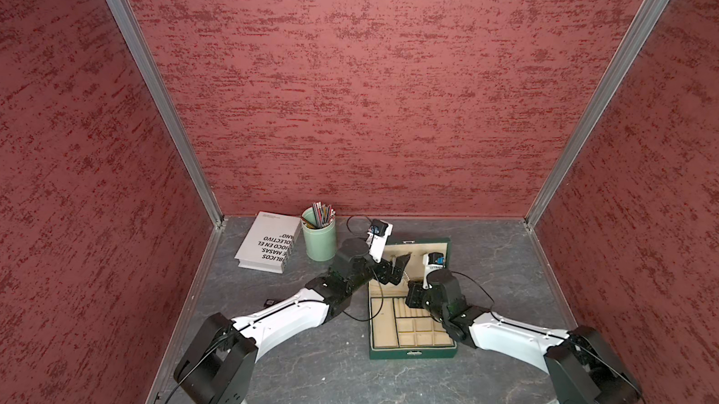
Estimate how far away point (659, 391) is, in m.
0.740
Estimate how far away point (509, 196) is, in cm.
119.5
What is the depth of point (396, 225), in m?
1.219
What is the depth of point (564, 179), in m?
1.089
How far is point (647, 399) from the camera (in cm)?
77.5
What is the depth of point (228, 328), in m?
0.489
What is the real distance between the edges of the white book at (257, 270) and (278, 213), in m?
0.224
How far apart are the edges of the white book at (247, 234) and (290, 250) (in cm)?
16.7
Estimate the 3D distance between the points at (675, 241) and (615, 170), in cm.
25.2
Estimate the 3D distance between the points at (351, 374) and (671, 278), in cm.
76.5
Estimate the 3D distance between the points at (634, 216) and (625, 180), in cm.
9.7
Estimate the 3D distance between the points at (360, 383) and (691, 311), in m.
0.734
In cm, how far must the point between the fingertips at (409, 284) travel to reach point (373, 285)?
10.8
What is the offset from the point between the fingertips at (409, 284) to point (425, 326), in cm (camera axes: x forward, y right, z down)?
-1.3, 4.2, 11.5
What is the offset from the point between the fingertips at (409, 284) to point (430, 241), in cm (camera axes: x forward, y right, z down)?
-3.2, 5.2, -11.9
